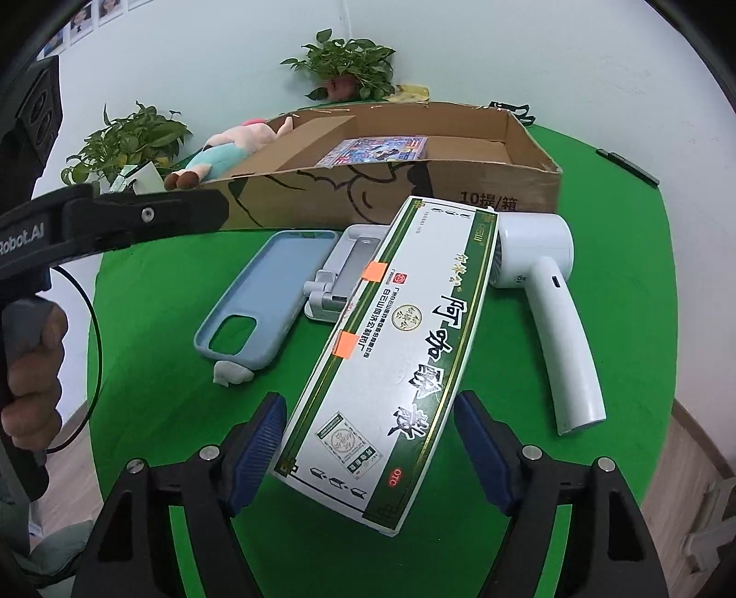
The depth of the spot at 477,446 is 0.084m.
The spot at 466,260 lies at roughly 0.132m from the camera.
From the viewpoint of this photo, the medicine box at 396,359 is 0.113m away.
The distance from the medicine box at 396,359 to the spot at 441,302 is 0.034m.
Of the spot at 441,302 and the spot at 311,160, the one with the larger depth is the spot at 311,160.
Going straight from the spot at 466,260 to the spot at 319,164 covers 0.283m.
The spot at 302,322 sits 0.202m from the camera.
